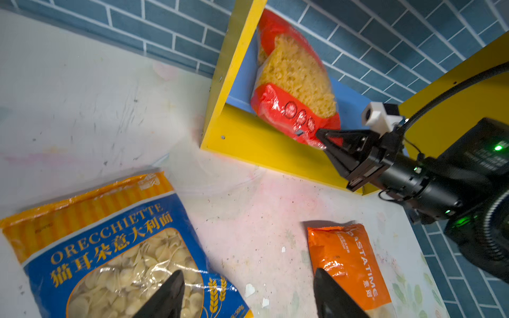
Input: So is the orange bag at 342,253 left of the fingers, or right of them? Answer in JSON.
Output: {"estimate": "right"}
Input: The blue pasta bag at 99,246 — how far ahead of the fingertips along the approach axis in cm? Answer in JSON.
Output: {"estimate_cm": 9.1}
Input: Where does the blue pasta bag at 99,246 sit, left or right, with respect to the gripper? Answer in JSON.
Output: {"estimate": "left"}
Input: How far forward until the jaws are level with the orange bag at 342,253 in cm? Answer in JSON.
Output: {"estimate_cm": 20.0}
